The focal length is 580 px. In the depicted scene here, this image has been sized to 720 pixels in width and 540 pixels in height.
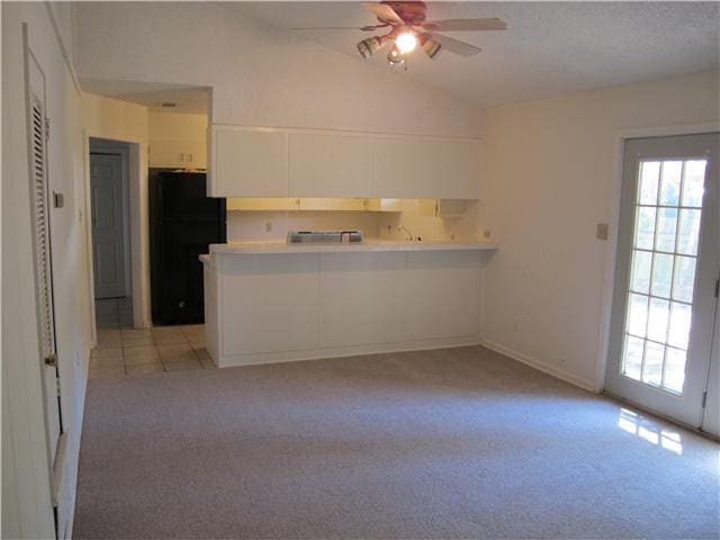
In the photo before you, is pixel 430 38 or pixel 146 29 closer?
pixel 430 38

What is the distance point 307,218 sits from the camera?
7430 mm

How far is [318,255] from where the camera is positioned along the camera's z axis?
5246 millimetres

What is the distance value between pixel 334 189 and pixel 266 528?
11.2 ft

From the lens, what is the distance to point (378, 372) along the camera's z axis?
4996 millimetres

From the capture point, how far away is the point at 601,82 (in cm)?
434

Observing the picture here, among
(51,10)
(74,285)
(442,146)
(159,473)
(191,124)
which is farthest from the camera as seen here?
(191,124)

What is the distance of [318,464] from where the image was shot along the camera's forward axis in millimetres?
3275

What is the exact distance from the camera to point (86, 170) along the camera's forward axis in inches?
213

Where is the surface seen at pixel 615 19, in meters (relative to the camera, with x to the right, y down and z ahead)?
(1.50, -1.47, 3.38)

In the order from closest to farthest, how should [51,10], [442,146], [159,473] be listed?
[51,10], [159,473], [442,146]

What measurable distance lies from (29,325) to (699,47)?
3754 mm

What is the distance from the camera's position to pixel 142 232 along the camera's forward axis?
20.5 ft

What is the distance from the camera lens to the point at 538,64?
14.3ft

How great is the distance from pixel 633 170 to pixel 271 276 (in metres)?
3.02

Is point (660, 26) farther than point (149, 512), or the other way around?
point (660, 26)

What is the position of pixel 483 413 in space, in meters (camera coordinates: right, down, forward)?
(0.88, 1.02, 4.11)

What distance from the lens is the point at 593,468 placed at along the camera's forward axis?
130 inches

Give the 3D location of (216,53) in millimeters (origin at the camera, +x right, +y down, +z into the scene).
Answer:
(-1213, -1832, 4887)

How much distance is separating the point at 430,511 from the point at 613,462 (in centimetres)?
127

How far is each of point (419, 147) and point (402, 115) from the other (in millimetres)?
359

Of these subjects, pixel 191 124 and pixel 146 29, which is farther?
pixel 191 124

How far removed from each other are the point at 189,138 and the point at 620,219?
4.84 m
